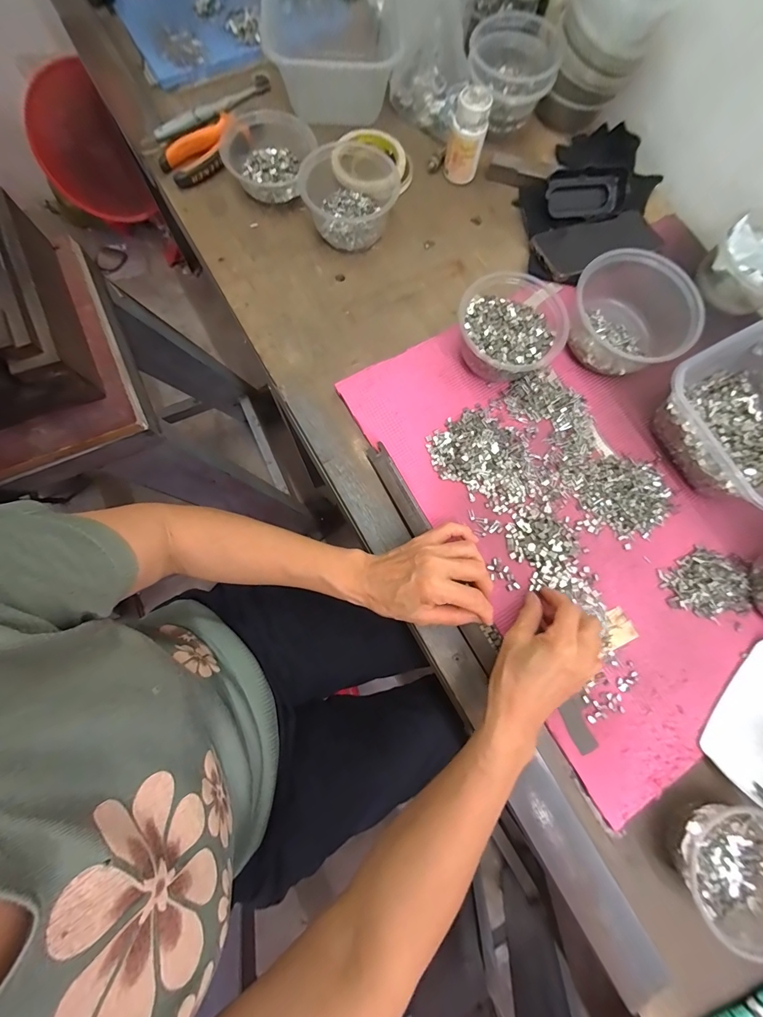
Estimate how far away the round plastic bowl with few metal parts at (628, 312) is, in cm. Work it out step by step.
Edges: (570, 312), (705, 312)
True size ≈ 15.3 cm
Apparent size = 705 − 570 = 135 px
Focal length ≈ 380 px
Distance = focal length × true size ÷ apparent size = 380 × 15.3 ÷ 135 = 43.1 cm
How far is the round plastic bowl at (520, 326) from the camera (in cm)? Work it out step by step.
Edges: (458, 324), (569, 324)
True size ≈ 12.6 cm
Apparent size = 569 − 458 = 111 px
Distance = focal length × true size ÷ apparent size = 380 × 12.6 ÷ 111 = 43.1 cm
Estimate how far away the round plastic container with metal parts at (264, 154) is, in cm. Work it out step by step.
Edges: (219, 148), (316, 148)
True size ≈ 12.2 cm
Apparent size = 316 − 219 = 97 px
Distance = focal length × true size ÷ apparent size = 380 × 12.2 ÷ 97 = 47.8 cm
